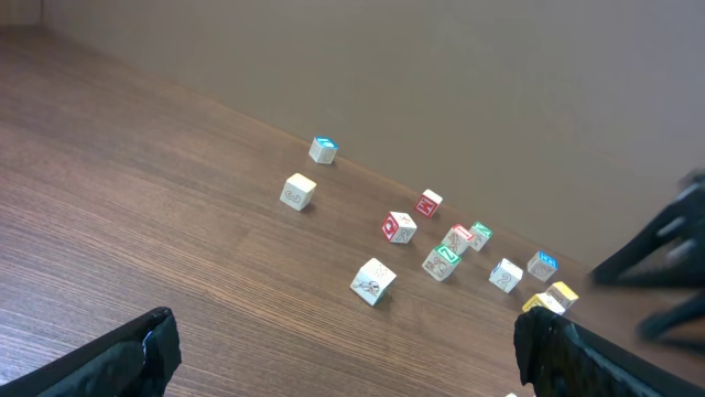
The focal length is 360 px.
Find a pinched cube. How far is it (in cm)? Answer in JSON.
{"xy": [442, 263], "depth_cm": 43.2}
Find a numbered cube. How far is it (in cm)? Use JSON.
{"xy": [372, 280], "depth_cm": 34.5}
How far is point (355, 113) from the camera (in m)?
0.587
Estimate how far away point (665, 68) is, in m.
0.508
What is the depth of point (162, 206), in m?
0.345
